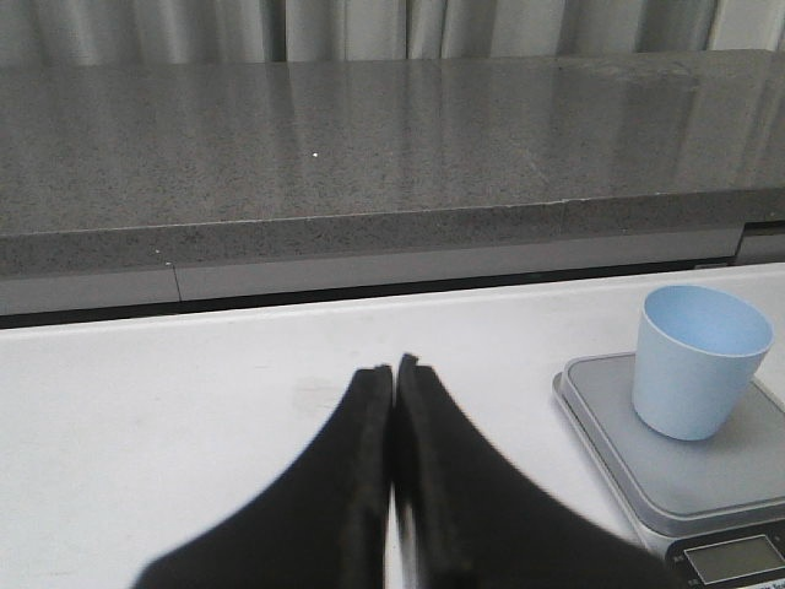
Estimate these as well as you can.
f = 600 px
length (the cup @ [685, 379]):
10 cm
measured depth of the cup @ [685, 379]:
37 cm
